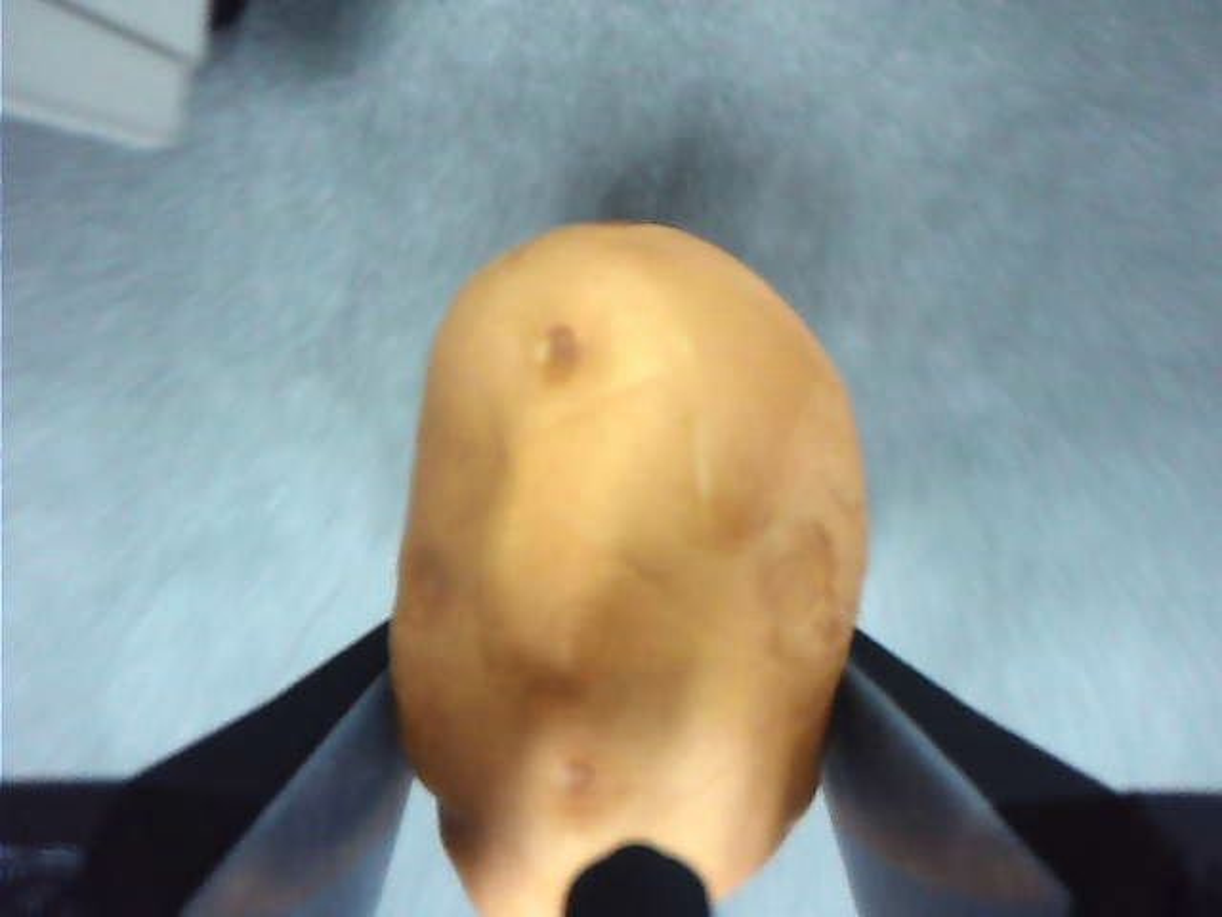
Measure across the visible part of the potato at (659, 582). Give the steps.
Real size ≈ 5.0 cm
Opposite edges: (404, 549), (856, 608)
Size in the image = √((856 - 404)² + (608 - 549)²) = 456 px
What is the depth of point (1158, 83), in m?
0.141
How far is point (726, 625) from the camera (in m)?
0.082
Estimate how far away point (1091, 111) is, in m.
0.143
